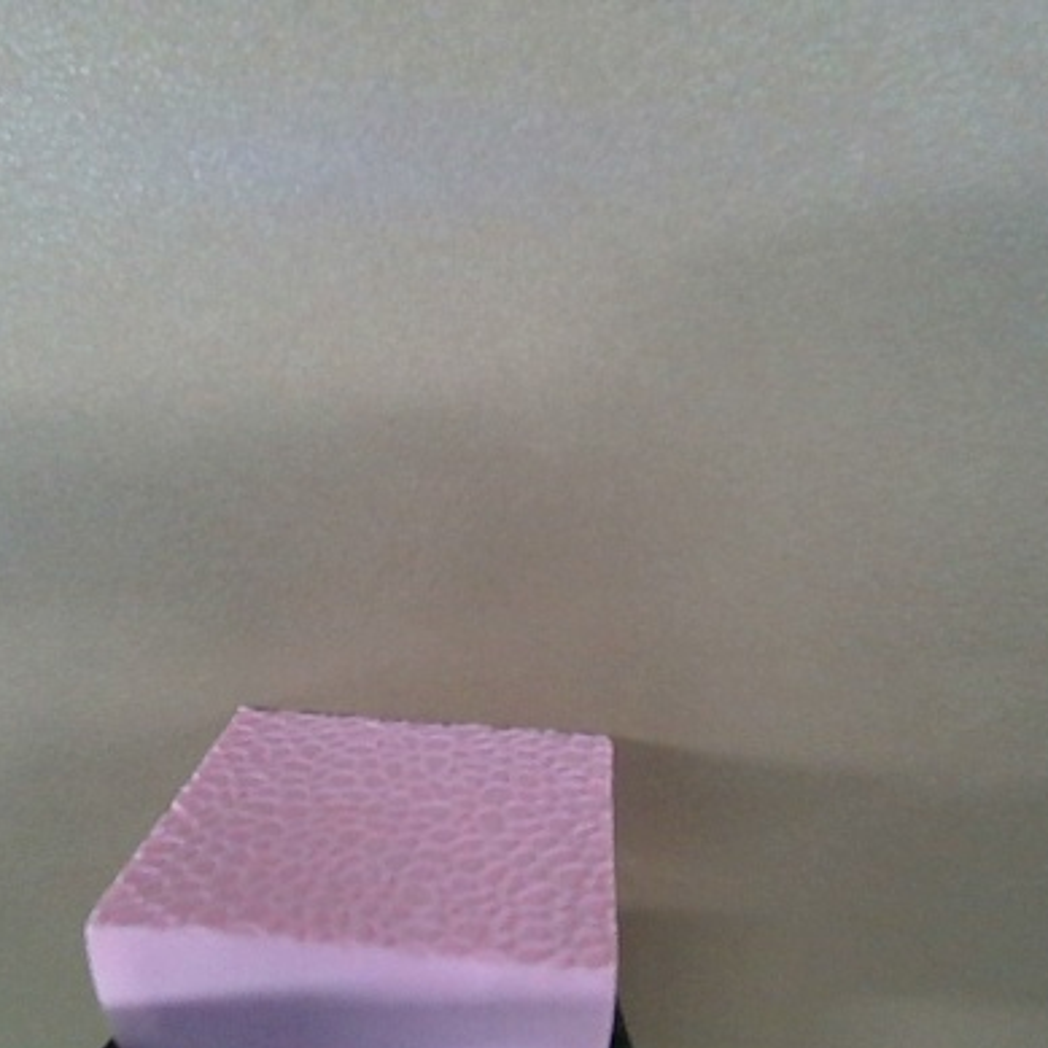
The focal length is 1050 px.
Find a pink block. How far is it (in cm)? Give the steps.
Position in the image: (354, 941)
Edge pixels: (103, 1002), (612, 1002)
Size in pixels = 612 − 103 = 509 px
Actual size ≈ 5.7 cm
Depth = focal length × actual size / size in pixels = 1050 × 5.7 / 509 = 11.8 cm
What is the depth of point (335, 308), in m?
0.14
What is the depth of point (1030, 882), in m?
0.16
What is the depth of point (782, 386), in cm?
13.7
